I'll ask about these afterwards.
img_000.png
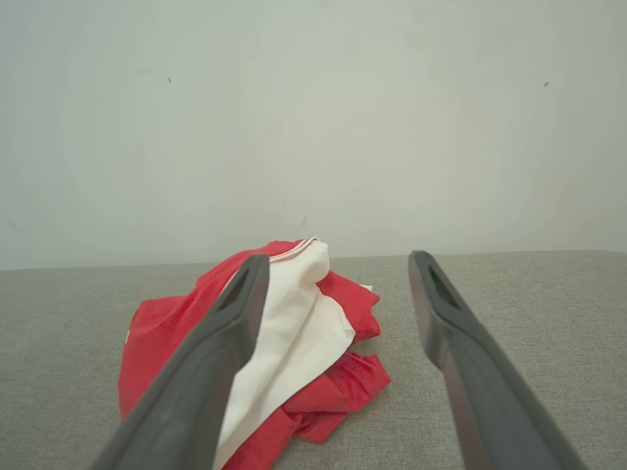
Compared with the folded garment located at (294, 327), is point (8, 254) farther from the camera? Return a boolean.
true
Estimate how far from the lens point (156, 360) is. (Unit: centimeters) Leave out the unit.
20.5
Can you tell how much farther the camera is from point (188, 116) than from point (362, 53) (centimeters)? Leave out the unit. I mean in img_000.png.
7.7
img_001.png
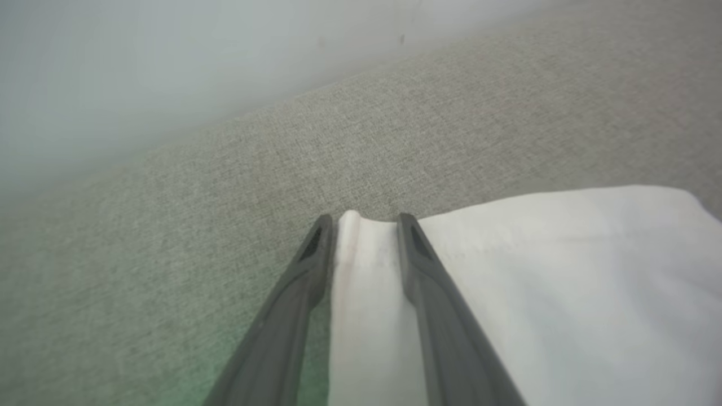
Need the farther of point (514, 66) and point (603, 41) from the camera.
point (514, 66)
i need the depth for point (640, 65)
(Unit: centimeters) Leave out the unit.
13.0
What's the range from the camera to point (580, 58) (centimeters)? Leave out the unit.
13.5
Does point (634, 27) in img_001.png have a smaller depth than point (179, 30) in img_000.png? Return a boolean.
true
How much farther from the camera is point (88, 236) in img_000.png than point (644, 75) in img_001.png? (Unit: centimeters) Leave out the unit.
57.5
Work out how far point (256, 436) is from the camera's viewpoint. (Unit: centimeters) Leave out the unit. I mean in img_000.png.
19.6
